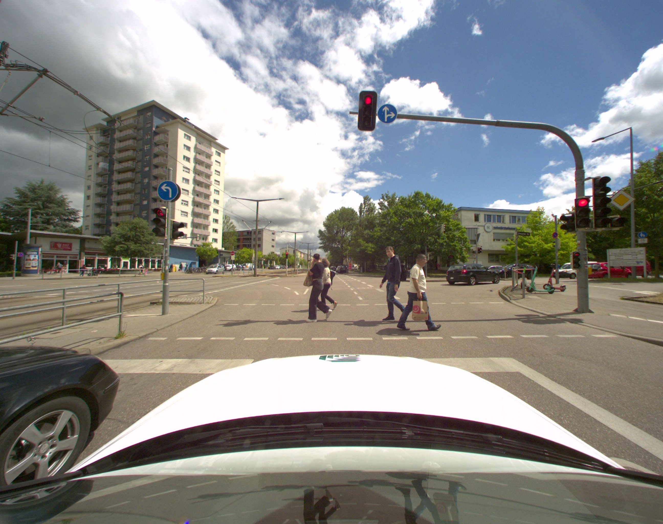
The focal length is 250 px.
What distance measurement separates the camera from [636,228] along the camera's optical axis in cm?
1720

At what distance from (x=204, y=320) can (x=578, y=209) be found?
10.5 meters

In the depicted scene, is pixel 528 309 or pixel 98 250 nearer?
pixel 528 309

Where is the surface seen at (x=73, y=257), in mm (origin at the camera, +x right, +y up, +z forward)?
(-43699, 547, 41305)

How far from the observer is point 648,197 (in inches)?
648

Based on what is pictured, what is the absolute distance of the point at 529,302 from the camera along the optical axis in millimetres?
8662

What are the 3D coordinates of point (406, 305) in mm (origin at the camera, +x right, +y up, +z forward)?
(1610, -1026, 5694)

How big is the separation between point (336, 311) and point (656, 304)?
12.5 m

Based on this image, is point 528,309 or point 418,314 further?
point 528,309

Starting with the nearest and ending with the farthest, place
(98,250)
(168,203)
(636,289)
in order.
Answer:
(168,203)
(636,289)
(98,250)

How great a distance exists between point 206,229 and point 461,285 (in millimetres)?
68790

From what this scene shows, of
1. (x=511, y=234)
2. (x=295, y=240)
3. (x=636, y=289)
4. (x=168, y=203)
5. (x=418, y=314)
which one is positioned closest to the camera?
(x=418, y=314)

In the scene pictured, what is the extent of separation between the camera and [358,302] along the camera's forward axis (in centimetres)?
954

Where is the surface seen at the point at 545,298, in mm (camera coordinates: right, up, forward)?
(7674, -1389, 9092)

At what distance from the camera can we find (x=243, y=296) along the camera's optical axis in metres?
11.2

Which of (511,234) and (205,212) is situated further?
(205,212)

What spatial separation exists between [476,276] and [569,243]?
2953cm

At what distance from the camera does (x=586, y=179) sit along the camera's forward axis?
6.79 meters

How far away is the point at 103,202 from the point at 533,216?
9796 centimetres

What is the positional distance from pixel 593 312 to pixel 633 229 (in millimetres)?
16323

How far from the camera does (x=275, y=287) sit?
1590 centimetres

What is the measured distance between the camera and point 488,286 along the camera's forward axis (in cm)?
1443

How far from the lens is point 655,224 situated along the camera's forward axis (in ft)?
55.5
